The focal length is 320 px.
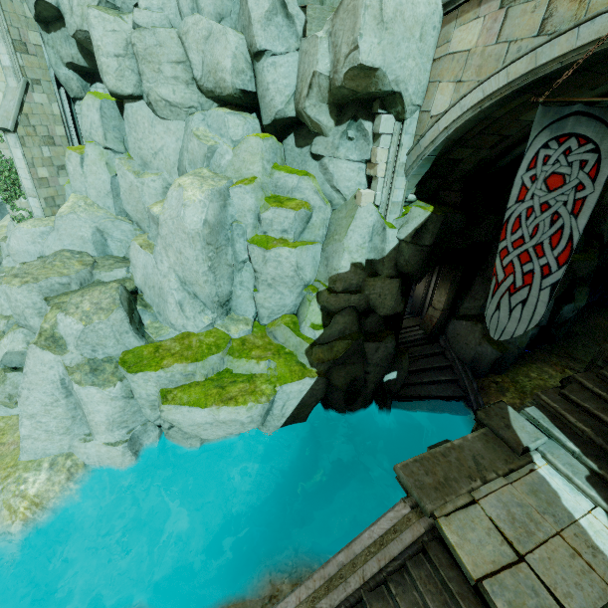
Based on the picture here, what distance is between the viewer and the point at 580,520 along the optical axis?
492 centimetres

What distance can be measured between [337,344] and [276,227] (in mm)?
4694

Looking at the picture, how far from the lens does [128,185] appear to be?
12.8 m

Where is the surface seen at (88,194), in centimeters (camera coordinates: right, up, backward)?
(-932, 473, -1382)

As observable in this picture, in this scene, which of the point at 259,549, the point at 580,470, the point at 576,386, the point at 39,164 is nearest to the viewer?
the point at 580,470

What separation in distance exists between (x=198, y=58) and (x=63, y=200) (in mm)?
9764

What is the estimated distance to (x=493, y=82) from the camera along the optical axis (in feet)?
22.8

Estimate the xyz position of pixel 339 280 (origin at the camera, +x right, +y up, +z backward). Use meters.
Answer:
(1.25, 0.83, -10.98)

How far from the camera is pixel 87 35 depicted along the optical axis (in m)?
11.5

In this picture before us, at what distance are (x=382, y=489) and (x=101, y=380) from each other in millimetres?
9637

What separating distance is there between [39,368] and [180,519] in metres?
6.07

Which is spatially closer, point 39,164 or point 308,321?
point 308,321

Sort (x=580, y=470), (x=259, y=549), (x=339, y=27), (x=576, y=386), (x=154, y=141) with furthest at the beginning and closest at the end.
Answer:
(x=154, y=141) > (x=259, y=549) > (x=339, y=27) > (x=576, y=386) > (x=580, y=470)

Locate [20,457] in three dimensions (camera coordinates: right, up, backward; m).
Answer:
(-8.73, -4.72, -10.03)

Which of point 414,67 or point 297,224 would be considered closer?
point 414,67

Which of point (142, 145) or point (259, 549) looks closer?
point (259, 549)

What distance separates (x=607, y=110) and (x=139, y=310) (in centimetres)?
1298

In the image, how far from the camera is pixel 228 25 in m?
10.2

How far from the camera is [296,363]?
11.3 m

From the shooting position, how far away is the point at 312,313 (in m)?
11.5

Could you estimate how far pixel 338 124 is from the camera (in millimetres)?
9733

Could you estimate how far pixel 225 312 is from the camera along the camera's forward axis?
39.4 ft

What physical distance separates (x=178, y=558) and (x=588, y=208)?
1271 cm
